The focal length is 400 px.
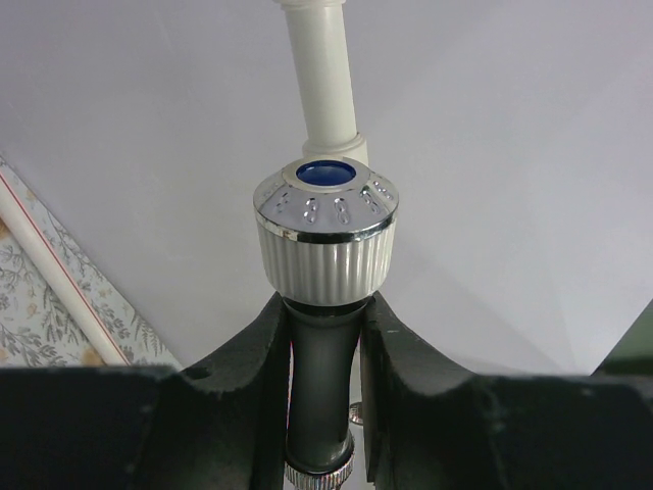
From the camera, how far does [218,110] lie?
42.7cm

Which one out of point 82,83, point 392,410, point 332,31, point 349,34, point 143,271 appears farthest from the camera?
point 143,271

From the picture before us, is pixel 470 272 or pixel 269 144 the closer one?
pixel 269 144

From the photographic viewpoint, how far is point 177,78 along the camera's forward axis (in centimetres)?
39.9

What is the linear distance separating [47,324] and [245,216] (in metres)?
0.274

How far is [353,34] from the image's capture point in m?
0.374

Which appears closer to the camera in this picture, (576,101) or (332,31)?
(332,31)

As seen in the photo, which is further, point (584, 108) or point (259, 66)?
point (584, 108)

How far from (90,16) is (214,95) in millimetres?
122

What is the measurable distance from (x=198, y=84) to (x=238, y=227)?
205mm

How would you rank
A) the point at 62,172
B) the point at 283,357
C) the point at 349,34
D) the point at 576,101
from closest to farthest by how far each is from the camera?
1. the point at 283,357
2. the point at 349,34
3. the point at 576,101
4. the point at 62,172

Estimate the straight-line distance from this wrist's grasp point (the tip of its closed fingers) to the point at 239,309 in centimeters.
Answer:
58.7

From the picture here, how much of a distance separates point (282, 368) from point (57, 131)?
0.470 metres

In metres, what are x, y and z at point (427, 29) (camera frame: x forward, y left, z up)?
(0.375, -0.089, 0.205)

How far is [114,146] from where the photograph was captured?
0.453m

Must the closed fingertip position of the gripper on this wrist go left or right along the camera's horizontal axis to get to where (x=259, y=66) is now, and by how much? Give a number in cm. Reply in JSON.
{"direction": "left", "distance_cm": 7.0}

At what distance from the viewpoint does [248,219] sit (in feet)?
1.795

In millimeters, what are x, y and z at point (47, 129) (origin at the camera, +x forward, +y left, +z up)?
(432, 312, 128)

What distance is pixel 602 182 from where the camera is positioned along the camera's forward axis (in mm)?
527

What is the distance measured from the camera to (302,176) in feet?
0.366

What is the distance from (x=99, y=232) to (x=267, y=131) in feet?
0.951

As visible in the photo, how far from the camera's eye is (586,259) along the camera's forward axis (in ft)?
2.111

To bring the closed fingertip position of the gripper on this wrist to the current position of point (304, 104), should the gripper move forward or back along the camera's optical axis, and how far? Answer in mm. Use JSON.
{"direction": "forward", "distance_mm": 44}

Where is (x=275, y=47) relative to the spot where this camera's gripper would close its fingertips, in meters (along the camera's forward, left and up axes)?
(0.231, 0.052, 0.210)

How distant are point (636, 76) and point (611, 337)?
2.070 feet

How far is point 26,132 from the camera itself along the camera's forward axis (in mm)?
433

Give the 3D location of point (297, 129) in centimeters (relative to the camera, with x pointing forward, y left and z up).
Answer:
(44.7, 3.9, 13.1)
